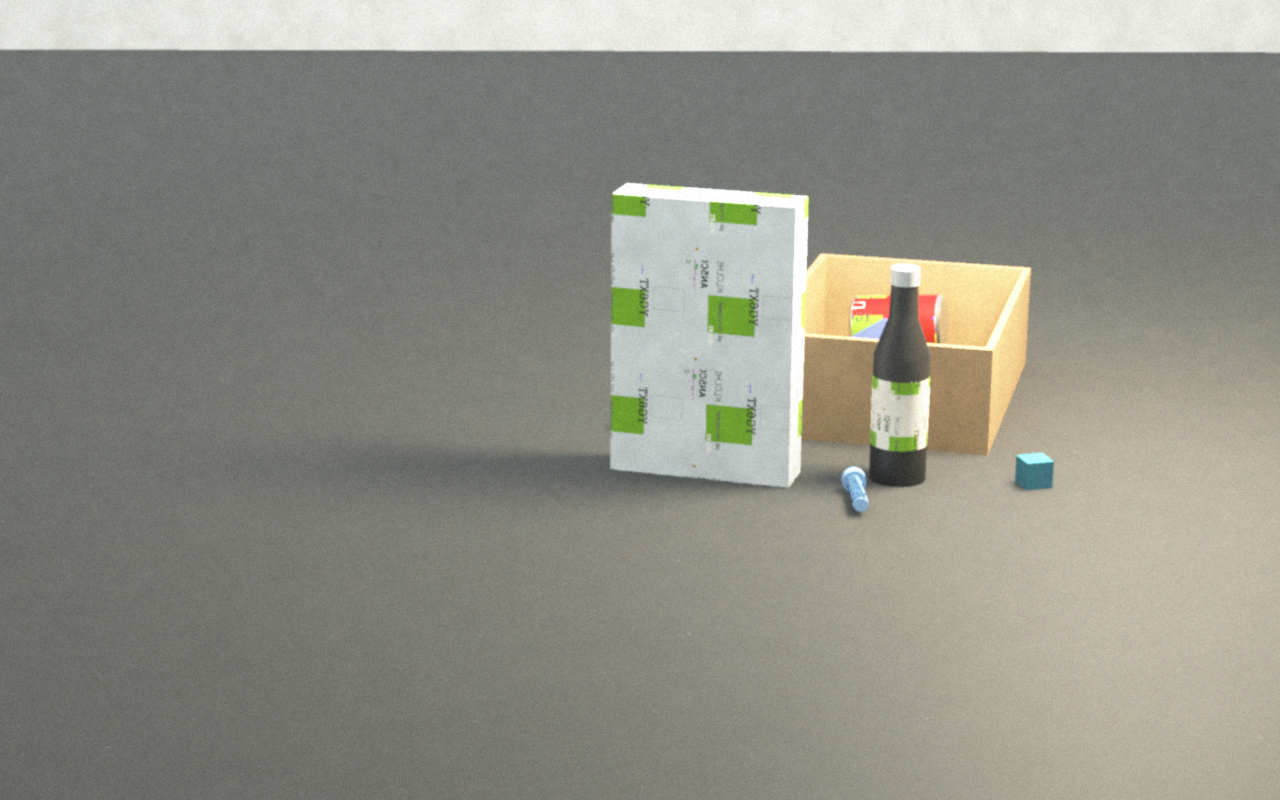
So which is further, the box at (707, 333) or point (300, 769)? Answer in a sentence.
Of the box at (707, 333) and point (300, 769), the camera is farther from the box at (707, 333).

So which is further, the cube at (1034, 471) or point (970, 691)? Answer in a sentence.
Of the cube at (1034, 471) and point (970, 691), the camera is farther from the cube at (1034, 471).

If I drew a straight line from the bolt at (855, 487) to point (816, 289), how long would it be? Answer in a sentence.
The distance of the bolt at (855, 487) from point (816, 289) is about 0.54 m.

